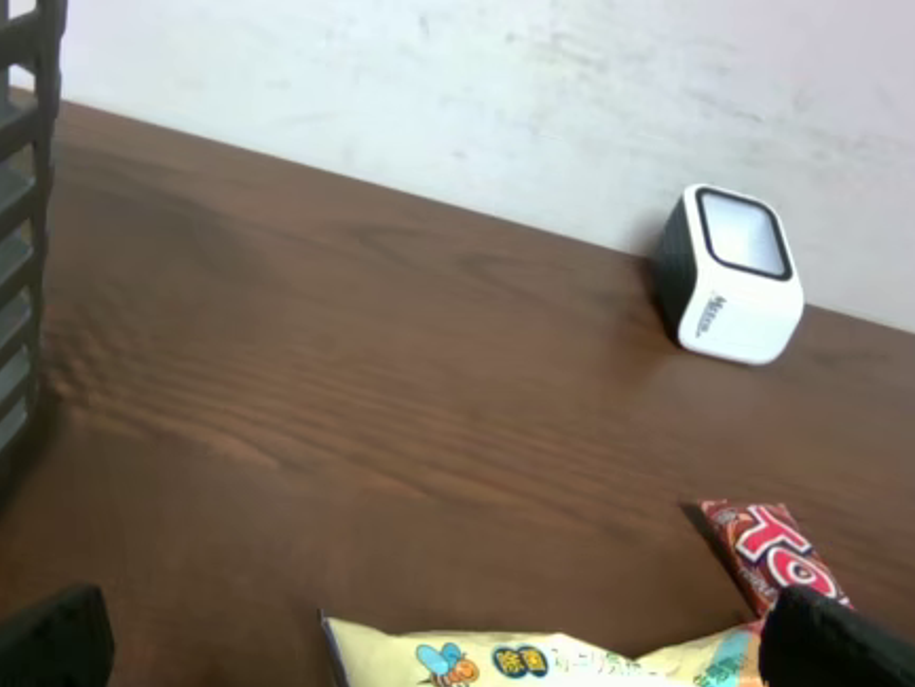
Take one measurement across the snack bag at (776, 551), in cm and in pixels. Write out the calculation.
Real size ≈ 3.9 cm
Opposite edges: (736, 578), (801, 535)
Size in pixels = √((801 - 736)² + (578 - 535)²) = 78 px
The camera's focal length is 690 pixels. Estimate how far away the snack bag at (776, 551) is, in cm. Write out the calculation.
Depth = focal length × real size / size in pixels = 690 × 3.9 / 78 = 34.5 cm
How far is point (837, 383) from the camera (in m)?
0.527
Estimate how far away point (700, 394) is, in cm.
45.9
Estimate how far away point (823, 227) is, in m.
0.586
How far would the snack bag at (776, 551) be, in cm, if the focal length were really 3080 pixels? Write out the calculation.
Depth = focal length × real size / size in pixels = 3080 × 3.9 / 78 = 154.0 cm
